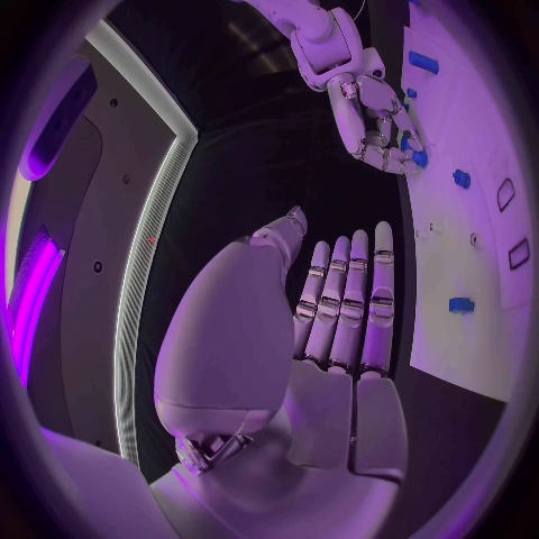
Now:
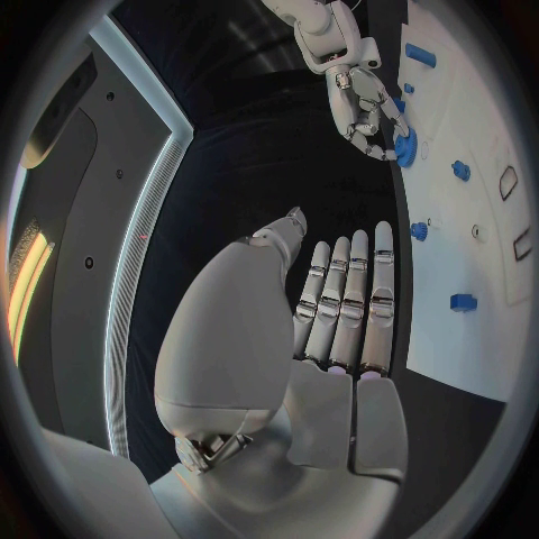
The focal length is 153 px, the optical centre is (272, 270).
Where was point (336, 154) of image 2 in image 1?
[340, 154]
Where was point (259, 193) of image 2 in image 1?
[265, 195]
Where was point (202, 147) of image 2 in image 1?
[207, 150]
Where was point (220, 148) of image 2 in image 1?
[225, 150]
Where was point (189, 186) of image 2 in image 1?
[195, 189]
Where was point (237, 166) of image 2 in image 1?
[242, 168]
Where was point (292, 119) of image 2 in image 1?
[296, 120]
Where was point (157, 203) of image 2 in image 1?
[164, 206]
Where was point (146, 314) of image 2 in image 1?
[155, 316]
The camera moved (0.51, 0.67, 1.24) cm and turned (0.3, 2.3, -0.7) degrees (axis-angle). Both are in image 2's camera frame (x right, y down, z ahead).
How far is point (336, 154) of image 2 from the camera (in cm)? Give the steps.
Match in image 1: (340, 154)
Lens distortion: too large to triangulate
Depth by eye ≈ 70.4 cm
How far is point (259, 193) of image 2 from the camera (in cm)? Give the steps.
Match in image 1: (265, 195)
Lens distortion: too large to triangulate
Depth by eye ≈ 79.4 cm
